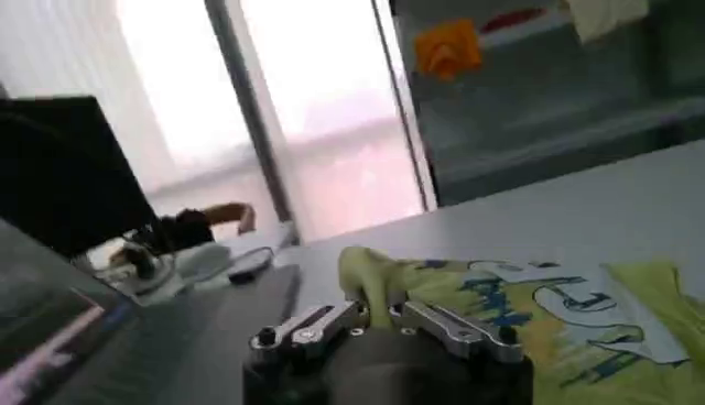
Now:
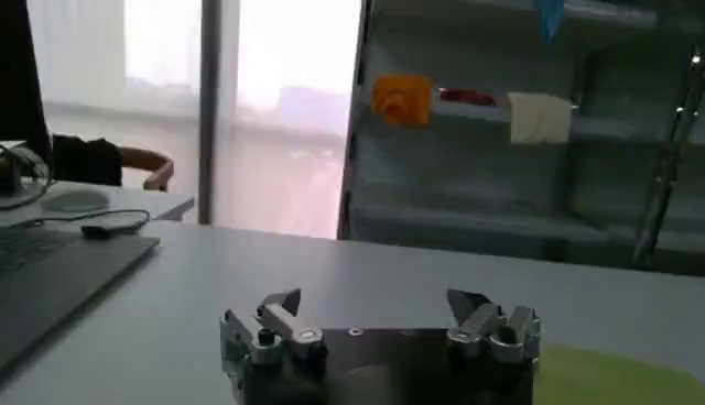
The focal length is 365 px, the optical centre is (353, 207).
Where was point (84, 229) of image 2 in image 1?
[231, 278]
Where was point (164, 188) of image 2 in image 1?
[253, 228]
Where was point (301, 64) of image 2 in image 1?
[328, 66]
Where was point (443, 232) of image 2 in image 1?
[534, 169]
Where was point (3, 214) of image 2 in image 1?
[156, 292]
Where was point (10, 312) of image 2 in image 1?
[223, 365]
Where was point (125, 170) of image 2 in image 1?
[213, 227]
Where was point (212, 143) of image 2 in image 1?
[276, 174]
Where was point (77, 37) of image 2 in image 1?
[134, 131]
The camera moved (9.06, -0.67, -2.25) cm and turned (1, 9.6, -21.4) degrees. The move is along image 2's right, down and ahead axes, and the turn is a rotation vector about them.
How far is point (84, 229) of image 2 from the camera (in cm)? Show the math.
Match in image 1: (231, 278)
Lens distortion: small
With the camera's turn undone = (231, 278) rotated by (-1, -9.6, 21.4) degrees = (138, 225)
Parallax in x = 138 - 84 = 54 px
Pixels from centre = 138 - 353 = -215 px
Depth = (focal length · move right - pixels from centre · move ahead) / parallax = (365 · 9.06 - (-215) · (-2.25)) / 54 = (3306.9 - 483.75) / 54 = 2823.15 / 54 = 52.3 cm
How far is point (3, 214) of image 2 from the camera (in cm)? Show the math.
Match in image 1: (156, 292)
Lens distortion: small
With the camera's turn undone = (156, 292) rotated by (-1, -9.6, 21.4) degrees = (47, 210)
Parallax in x = 47 - 3 = 44 px
Pixels from centre = 47 - 353 = -306 px
Depth = (focal length · move right - pixels from centre · move ahead) / parallax = (365 · 9.06 - (-306) · (-2.25)) / 44 = (3306.9 - 688.5) / 44 = 2618.4 / 44 = 59.5 cm
